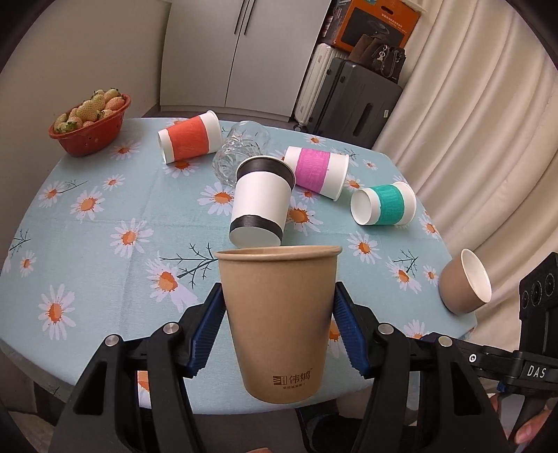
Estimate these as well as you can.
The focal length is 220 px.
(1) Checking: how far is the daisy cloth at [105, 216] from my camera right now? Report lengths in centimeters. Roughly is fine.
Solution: 21 cm
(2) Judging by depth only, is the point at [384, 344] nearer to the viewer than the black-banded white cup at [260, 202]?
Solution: Yes
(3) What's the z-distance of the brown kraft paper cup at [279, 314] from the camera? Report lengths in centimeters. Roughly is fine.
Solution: 9 cm
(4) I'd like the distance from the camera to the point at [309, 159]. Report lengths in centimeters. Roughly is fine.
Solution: 29 cm
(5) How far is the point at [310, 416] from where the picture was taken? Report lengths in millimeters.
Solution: 394 mm
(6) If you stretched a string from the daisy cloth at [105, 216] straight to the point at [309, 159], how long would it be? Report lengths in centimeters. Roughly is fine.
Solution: 29 cm
